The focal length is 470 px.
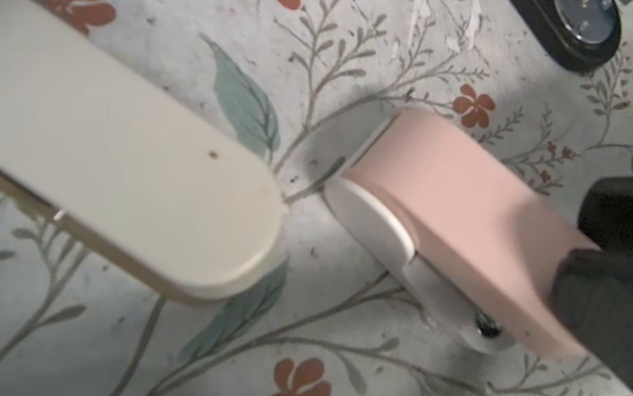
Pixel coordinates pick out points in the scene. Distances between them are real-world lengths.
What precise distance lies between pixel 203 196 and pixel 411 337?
0.232 feet

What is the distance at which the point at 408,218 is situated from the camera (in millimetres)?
97

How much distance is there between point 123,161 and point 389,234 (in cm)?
5.3

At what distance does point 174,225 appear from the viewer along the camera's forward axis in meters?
0.077

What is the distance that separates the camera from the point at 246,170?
80mm

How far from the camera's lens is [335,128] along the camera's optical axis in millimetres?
127

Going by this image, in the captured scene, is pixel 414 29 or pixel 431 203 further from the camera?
pixel 414 29

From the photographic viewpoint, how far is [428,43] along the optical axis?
0.138 m

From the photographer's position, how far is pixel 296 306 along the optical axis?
4.69 inches

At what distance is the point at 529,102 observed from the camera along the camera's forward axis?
0.472 feet

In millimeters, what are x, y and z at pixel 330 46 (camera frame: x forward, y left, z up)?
(130, -5, 39)

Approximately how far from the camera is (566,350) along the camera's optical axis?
0.093 m

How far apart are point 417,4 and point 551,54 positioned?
5.1 cm

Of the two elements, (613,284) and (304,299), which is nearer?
(613,284)

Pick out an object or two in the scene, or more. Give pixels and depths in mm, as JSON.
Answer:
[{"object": "small pink stapler", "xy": [464, 205], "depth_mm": 95}, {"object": "small cream stapler", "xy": [82, 145], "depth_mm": 80}]

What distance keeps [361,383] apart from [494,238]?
0.050 meters

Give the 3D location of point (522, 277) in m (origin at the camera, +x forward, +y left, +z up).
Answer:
(0.091, -0.042, -0.015)

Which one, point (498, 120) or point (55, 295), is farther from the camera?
point (498, 120)
